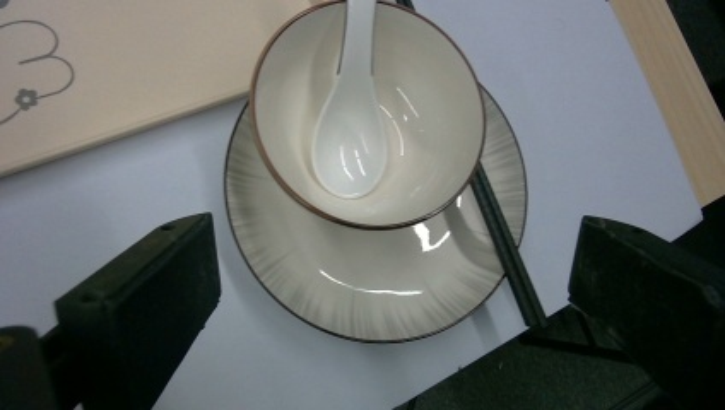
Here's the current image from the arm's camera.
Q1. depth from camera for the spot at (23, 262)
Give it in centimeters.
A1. About 20.0 cm

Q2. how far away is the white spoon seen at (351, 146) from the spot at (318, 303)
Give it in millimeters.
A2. About 91 mm

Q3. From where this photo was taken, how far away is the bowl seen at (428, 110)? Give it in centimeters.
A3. About 20.9 cm

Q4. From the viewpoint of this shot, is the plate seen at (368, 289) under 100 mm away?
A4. No

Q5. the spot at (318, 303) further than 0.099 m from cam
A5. Yes

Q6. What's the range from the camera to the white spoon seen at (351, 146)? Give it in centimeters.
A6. About 21.3 cm

